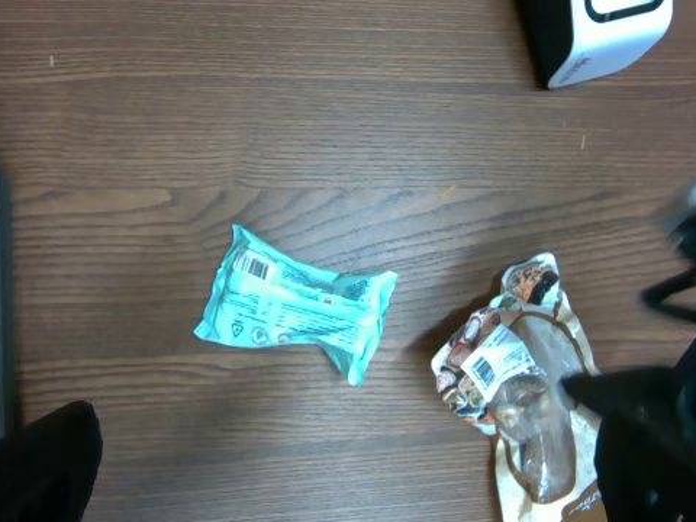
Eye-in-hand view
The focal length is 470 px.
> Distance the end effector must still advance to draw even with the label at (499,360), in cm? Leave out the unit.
18.6
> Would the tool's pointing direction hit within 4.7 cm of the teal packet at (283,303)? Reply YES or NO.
NO.
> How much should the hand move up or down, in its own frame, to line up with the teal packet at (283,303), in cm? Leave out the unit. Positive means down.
9.8
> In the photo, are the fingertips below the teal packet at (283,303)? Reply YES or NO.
YES.
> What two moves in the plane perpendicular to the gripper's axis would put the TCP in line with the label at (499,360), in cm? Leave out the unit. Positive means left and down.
(-10.7, 12.7)
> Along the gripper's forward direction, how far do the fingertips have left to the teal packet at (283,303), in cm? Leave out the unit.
21.0
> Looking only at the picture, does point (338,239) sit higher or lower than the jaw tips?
Higher.
